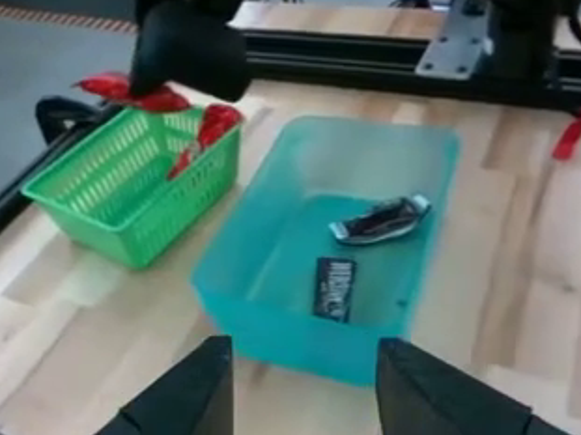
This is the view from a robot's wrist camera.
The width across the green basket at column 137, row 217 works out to 14.8 cm.
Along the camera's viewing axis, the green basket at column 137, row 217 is 41.9 cm out.
